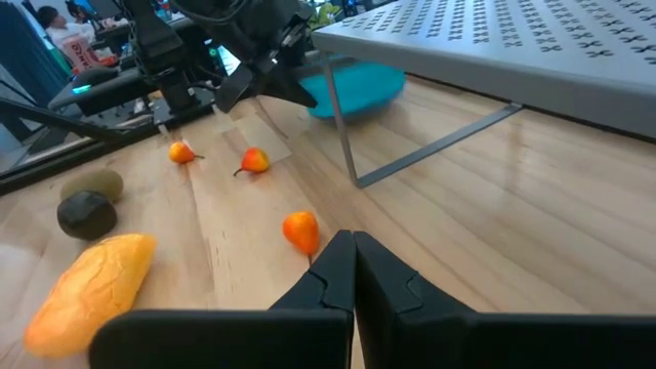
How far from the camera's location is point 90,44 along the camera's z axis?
99.2cm

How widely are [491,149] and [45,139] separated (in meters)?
4.104

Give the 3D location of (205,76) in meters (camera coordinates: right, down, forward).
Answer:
(-0.260, -0.239, 0.716)

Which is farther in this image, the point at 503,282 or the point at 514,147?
the point at 514,147

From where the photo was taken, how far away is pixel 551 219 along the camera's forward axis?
250mm

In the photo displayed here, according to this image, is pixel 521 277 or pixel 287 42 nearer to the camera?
pixel 521 277

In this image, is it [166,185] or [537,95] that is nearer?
[537,95]

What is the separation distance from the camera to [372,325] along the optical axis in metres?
0.075

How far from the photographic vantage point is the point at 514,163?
0.314 metres

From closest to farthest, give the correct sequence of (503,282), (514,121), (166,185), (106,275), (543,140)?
(503,282) → (106,275) → (543,140) → (514,121) → (166,185)

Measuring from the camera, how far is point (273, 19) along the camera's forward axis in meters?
0.367

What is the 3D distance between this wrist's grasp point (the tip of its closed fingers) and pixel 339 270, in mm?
34

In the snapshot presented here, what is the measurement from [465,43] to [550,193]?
0.620 feet

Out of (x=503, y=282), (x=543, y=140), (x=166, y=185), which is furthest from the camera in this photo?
(x=166, y=185)

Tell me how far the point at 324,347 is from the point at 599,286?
241 mm

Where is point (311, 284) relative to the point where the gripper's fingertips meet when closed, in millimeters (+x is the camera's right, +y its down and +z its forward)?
(-14, 2, -40)

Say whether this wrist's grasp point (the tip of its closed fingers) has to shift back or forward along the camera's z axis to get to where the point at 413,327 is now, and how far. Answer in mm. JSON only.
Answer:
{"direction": "back", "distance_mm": 57}

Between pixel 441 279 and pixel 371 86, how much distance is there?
239 mm

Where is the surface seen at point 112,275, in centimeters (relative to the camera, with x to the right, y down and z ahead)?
(-16.9, 7.0, 26.1)

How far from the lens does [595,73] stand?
0.096 metres

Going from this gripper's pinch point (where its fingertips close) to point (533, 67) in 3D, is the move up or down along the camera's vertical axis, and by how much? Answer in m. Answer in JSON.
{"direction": "up", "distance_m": 0.059}

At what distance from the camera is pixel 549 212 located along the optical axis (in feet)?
0.844

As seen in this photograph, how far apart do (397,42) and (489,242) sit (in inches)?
6.39

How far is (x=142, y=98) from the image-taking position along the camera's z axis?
929 millimetres

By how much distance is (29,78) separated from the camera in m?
3.186

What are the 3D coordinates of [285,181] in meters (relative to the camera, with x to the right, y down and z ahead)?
(-0.047, -0.006, 0.388)

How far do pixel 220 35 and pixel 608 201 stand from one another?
1.318 ft
